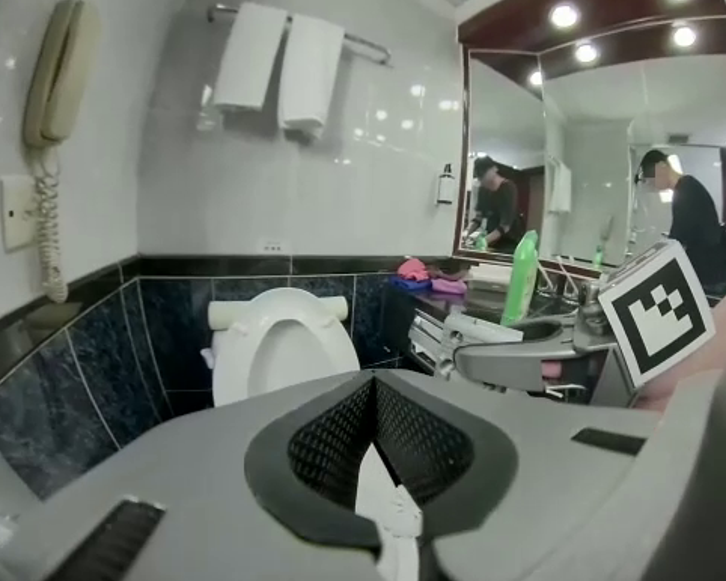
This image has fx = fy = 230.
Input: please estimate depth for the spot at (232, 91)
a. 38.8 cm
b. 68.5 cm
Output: a
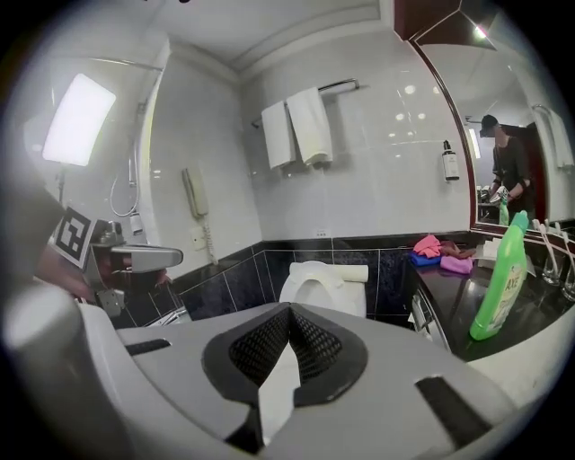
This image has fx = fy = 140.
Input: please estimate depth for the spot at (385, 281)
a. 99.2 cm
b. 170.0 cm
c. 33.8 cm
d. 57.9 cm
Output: d
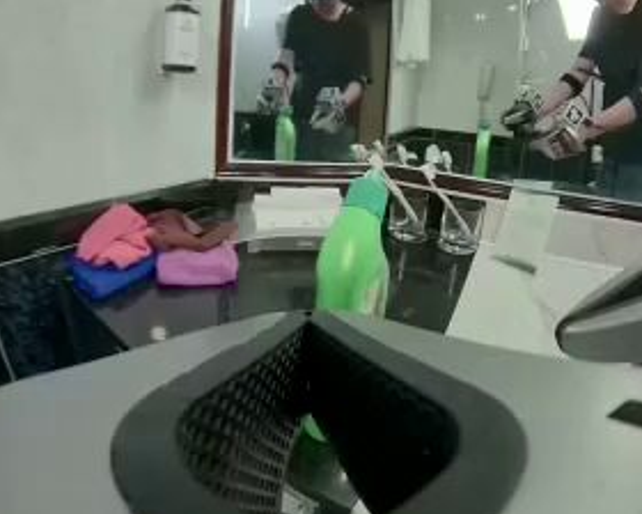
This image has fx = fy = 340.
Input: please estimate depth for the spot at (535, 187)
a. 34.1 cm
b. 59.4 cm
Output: b
